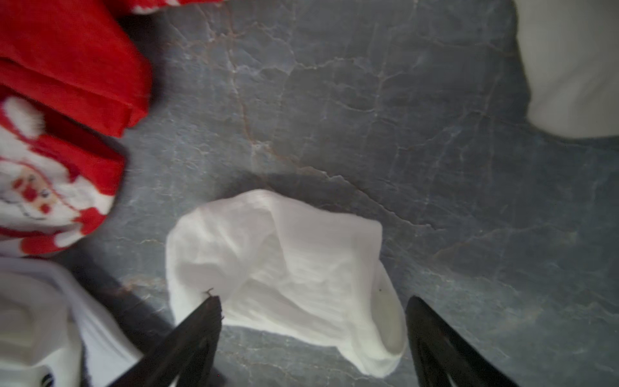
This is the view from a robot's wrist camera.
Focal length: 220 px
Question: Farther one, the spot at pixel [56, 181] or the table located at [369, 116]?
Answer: The spot at pixel [56, 181].

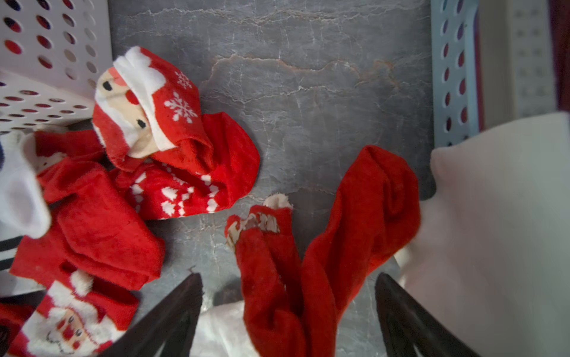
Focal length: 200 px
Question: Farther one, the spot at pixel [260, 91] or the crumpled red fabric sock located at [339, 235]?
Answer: The spot at pixel [260, 91].

